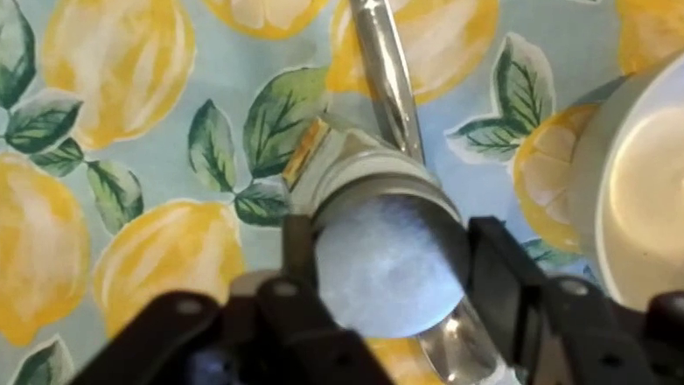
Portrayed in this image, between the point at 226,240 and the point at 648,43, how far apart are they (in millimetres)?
218

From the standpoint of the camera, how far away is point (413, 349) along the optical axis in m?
0.326

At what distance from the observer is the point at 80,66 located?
10.98 inches

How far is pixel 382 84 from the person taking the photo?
29.5 centimetres

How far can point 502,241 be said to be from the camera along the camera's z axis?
15.4 centimetres

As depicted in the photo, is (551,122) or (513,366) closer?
(513,366)

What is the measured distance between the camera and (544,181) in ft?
1.049

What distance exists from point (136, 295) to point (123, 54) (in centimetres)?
11.3

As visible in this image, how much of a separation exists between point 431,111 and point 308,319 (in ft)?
0.676

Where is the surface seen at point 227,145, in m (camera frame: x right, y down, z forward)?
(-0.053, -0.022, 0.293)

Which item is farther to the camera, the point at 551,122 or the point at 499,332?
the point at 551,122

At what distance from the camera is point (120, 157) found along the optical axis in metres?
0.289

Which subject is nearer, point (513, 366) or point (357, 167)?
point (513, 366)

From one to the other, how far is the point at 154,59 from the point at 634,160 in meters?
0.227

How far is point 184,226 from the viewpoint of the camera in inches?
11.73

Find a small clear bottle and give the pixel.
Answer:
(350, 160)

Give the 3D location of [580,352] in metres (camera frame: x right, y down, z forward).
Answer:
(0.036, 0.024, 0.103)

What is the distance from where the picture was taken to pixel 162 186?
11.54 inches
